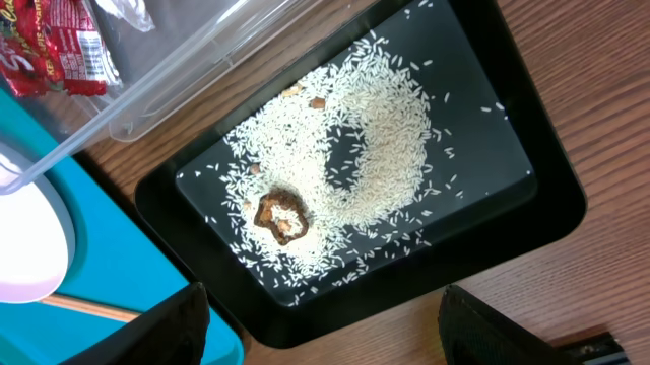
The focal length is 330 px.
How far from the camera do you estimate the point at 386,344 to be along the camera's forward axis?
1.067 ft

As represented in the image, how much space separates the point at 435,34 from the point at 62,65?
0.249m

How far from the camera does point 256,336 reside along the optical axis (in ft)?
0.938

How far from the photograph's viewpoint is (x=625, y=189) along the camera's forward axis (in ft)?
0.767

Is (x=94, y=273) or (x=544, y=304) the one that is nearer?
(x=544, y=304)

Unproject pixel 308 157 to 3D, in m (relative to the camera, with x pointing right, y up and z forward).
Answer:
(-0.011, 0.018, 0.254)

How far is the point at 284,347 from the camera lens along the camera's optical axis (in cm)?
28.7

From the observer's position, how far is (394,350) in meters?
0.327

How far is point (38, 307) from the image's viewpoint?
37.1cm

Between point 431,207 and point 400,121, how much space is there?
7.4 centimetres

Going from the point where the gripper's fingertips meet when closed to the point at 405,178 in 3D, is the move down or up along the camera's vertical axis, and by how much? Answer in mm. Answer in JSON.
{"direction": "up", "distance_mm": 37}

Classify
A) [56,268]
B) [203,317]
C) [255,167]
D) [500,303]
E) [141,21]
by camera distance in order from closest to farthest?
[203,317] < [141,21] < [255,167] < [500,303] < [56,268]

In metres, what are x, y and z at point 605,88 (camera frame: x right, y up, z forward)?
(0.183, 0.060, 0.211)

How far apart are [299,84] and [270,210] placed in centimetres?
9.6

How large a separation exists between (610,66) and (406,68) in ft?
0.413

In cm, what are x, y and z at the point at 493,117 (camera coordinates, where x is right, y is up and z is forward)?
(11.8, 4.4, 22.7)

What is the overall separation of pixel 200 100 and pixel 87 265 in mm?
224

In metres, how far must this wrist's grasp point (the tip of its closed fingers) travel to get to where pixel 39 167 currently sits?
0.169

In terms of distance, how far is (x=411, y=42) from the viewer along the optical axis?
214 mm

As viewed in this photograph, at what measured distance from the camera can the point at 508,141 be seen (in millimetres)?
232

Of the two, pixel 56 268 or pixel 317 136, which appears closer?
pixel 317 136

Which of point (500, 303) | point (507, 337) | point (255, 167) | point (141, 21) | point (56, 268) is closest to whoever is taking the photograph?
point (507, 337)

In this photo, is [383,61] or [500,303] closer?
[383,61]

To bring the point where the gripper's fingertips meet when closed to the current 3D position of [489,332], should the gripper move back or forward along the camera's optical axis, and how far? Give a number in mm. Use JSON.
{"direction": "back", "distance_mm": 27}

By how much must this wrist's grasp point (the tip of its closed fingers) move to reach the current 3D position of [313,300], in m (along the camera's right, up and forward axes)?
(-0.008, -0.078, 0.215)

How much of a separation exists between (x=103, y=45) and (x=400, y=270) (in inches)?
11.14

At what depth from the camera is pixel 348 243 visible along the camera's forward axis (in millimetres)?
281
